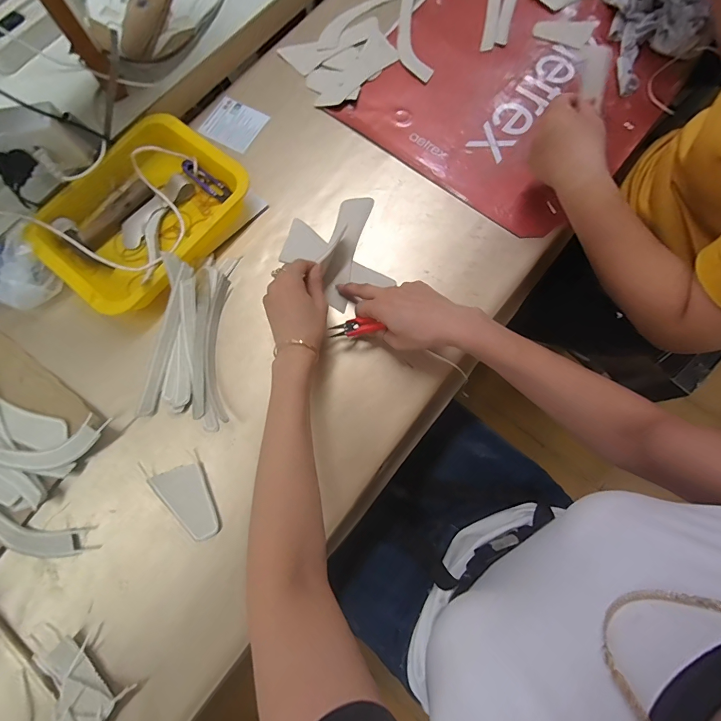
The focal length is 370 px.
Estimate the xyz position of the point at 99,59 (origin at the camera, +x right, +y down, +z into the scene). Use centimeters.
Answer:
(-32.5, -37.5, 46.1)

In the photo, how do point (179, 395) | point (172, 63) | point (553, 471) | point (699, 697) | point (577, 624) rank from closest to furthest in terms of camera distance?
point (699, 697) → point (577, 624) → point (179, 395) → point (172, 63) → point (553, 471)

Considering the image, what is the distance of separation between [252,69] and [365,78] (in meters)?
0.173

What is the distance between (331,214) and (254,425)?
29.8 cm

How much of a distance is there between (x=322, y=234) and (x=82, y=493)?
0.429 m

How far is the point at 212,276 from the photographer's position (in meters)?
0.479

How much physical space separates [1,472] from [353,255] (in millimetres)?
485

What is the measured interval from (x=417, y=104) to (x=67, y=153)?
472 mm

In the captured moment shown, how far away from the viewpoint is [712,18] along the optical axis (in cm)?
47.3

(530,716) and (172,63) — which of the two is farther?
(172,63)

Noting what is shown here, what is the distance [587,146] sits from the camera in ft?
1.258

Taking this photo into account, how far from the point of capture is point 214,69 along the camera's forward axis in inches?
21.57

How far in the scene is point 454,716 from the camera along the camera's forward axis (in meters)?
0.190

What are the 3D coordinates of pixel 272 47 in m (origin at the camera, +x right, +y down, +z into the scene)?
(-0.135, -0.481, 0.569)

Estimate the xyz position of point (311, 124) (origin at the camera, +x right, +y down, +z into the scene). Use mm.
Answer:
(-72, -348, 545)

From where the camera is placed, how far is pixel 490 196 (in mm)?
500

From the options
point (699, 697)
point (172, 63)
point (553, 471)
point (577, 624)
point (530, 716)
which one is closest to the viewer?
point (699, 697)

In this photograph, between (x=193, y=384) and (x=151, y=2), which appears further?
(x=151, y=2)

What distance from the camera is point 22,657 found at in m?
0.398

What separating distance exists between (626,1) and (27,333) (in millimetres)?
938

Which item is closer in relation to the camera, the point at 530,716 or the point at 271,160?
the point at 530,716

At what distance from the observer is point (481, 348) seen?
1.223ft

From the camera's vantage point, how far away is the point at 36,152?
1.484 feet
